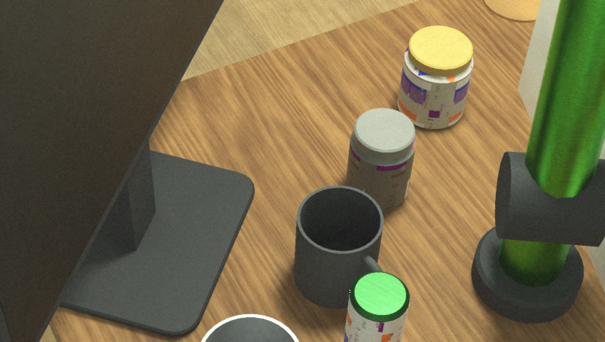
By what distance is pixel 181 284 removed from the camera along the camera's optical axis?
1.09m

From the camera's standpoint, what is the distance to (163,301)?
3.525 ft

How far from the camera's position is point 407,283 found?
3.650 ft

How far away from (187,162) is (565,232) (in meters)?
0.43

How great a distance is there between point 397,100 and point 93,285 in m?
0.43

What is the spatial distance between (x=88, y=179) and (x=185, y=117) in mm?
366

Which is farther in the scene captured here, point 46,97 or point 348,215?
point 348,215

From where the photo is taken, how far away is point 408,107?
124.5 cm

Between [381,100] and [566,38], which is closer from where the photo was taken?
[566,38]

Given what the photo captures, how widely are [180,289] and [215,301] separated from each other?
0.124ft

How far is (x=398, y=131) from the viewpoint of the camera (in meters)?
1.12

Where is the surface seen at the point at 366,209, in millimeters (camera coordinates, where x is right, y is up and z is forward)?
(64, -39, 1079)

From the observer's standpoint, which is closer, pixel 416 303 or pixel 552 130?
pixel 552 130

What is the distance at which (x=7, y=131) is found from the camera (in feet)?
2.38

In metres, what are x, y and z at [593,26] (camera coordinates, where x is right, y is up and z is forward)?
(0.235, 0.117, 0.871)

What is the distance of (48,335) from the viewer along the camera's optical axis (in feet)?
6.03

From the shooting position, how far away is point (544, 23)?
1.20 metres
